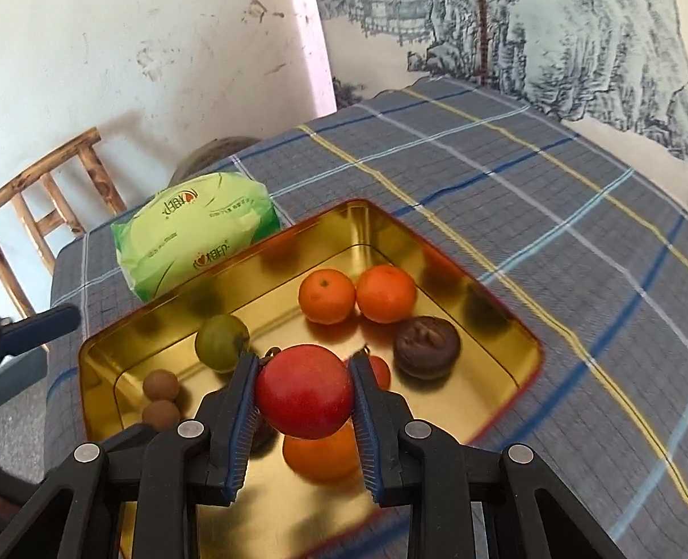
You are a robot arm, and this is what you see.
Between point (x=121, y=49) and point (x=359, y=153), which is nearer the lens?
point (x=359, y=153)
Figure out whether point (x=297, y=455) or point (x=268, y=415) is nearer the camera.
point (x=268, y=415)
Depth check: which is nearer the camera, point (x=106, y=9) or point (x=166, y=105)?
point (x=106, y=9)
